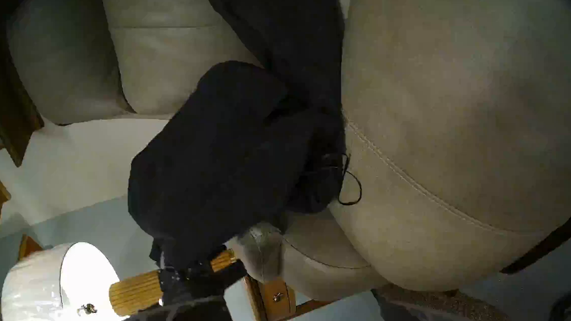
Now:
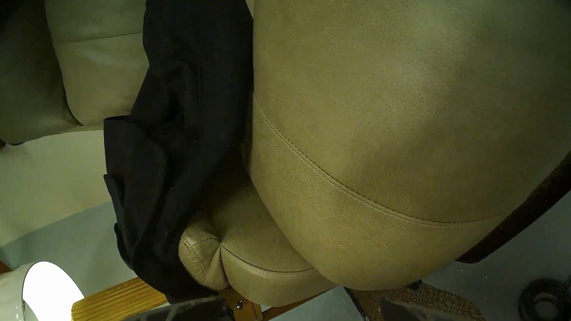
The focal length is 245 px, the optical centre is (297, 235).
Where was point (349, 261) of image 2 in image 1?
[413, 261]
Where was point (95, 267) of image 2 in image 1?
[131, 252]
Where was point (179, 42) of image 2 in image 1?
[261, 41]
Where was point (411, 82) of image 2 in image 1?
[507, 109]
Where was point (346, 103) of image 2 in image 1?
[445, 118]
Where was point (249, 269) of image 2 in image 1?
[308, 263]
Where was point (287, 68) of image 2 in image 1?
[385, 79]
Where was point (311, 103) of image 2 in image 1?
[406, 114]
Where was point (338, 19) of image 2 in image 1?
[448, 47]
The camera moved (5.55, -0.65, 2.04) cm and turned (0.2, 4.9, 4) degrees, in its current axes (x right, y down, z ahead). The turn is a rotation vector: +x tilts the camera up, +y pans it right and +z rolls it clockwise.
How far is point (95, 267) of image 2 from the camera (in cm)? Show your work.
Same point in image 1: (131, 252)
Lens distortion: too large to triangulate
Depth ≈ 113.5 cm
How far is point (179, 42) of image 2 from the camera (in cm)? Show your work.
Same point in image 1: (261, 41)
Lens distortion: too large to triangulate
Depth ≈ 26.1 cm
